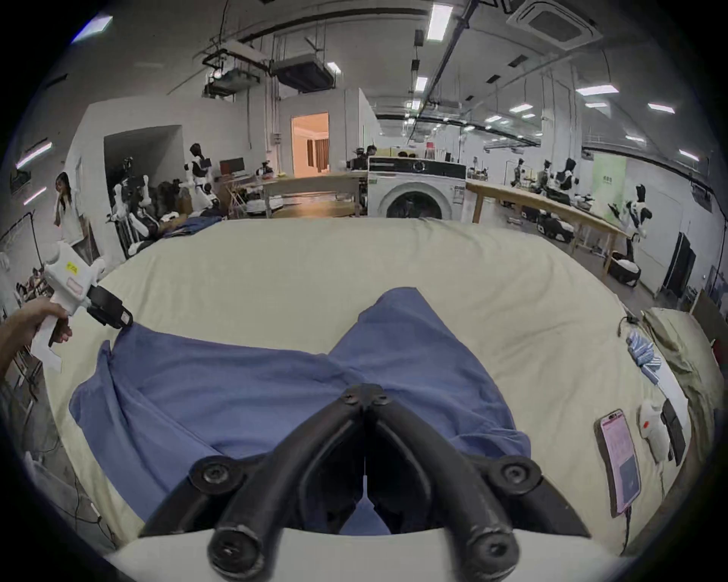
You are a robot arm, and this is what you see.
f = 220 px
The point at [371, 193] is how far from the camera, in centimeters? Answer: ~120.3 cm.
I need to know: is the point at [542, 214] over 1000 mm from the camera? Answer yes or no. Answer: Yes.
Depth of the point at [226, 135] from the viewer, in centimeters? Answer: ~378.9 cm.
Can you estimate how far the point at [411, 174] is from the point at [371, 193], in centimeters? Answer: ~26.3 cm.
